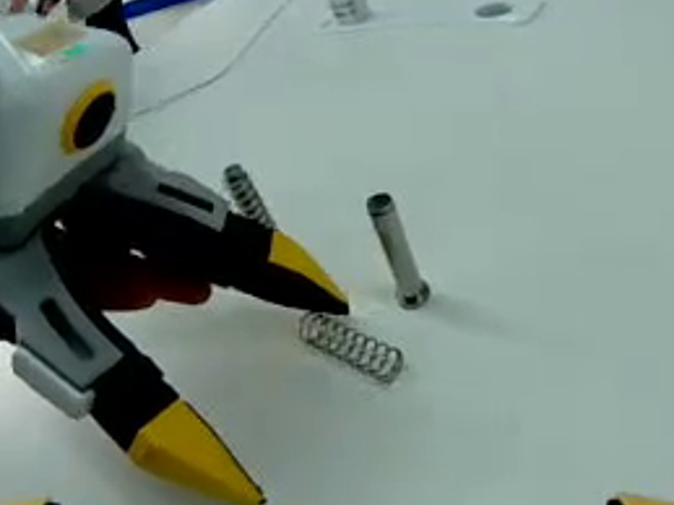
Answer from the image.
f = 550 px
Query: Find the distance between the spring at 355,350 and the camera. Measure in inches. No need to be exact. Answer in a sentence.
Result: In camera coordinates, the spring at 355,350 has a depth of 9 inches.
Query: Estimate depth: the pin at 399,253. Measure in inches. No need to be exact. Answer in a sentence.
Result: From the look of it, the pin at 399,253 is 9 inches from the camera.
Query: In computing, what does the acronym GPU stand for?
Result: Graphics processing unit
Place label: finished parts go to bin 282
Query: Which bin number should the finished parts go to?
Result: The finished parts should go to bin 282.
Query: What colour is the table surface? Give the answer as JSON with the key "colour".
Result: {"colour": "white"}
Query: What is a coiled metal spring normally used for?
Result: It stores energy and pushes back when it is squeezed.
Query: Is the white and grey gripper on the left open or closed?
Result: It is open.
